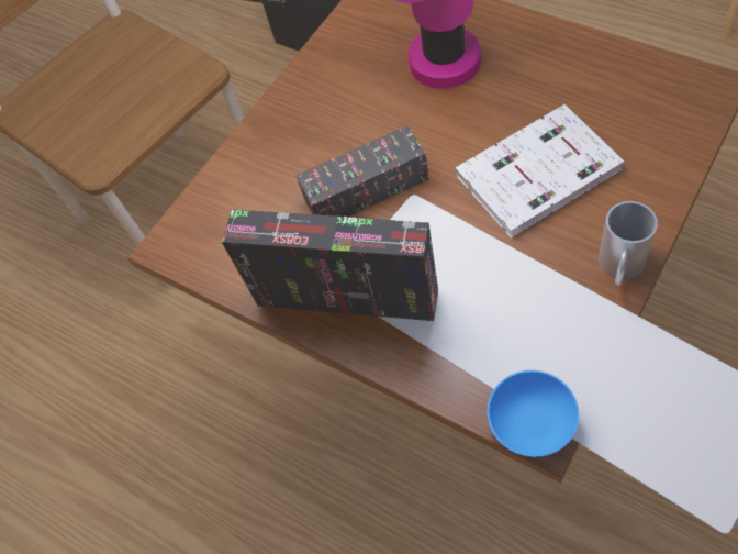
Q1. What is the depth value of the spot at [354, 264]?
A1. 1.10 m

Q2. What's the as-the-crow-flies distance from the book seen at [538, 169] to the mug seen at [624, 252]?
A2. 0.25 m

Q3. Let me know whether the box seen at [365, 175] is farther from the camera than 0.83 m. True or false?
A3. true

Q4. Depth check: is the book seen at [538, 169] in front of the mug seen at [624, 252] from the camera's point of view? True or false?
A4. false

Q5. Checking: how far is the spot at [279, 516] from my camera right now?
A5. 1.78 m

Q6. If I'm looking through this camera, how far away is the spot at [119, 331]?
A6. 2.09 m

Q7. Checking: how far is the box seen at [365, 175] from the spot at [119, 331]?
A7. 1.07 m

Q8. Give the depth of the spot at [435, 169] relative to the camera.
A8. 1.36 m

